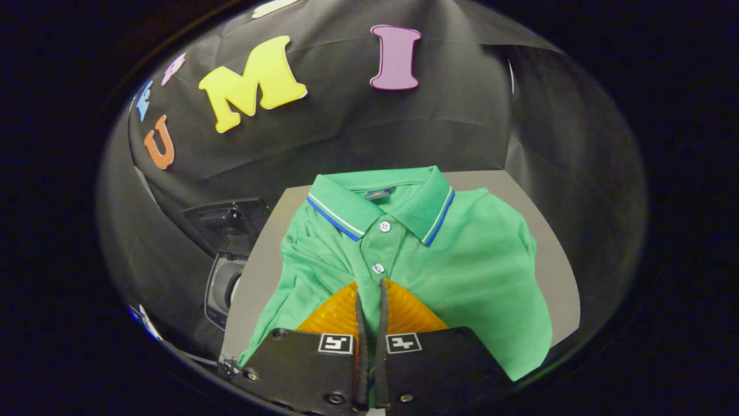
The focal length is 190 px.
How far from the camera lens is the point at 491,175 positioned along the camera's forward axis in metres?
0.255

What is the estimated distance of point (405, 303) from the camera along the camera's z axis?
0.345 feet

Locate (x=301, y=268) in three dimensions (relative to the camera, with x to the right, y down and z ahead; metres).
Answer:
(-0.064, 0.059, 0.146)

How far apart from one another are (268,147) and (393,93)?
1.460 feet

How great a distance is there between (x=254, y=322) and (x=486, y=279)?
8.84 inches

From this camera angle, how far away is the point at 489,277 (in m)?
0.121

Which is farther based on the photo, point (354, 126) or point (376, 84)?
point (354, 126)

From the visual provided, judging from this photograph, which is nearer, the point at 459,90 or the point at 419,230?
the point at 419,230

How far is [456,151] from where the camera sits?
1.867 ft

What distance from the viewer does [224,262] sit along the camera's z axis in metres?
0.450

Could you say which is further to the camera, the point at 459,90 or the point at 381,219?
the point at 459,90

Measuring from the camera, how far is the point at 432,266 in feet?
0.466

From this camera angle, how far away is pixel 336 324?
0.081 metres

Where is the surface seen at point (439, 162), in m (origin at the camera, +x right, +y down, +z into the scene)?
(0.227, -0.193, 0.605)

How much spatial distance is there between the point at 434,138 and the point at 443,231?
1.609ft

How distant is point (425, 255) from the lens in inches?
5.93

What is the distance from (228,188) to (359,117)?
2.126 ft
